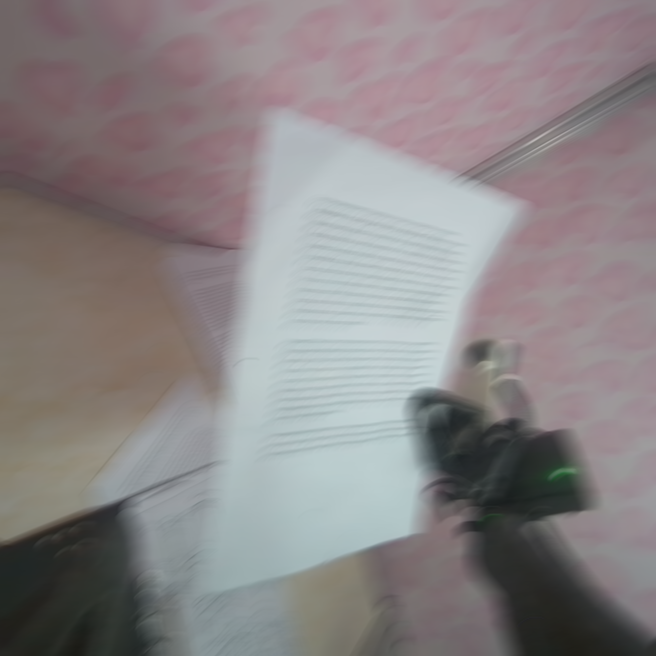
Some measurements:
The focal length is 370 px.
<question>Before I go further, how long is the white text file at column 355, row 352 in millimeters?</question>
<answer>Approx. 292 mm</answer>
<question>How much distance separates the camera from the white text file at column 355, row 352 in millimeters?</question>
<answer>Approx. 269 mm</answer>
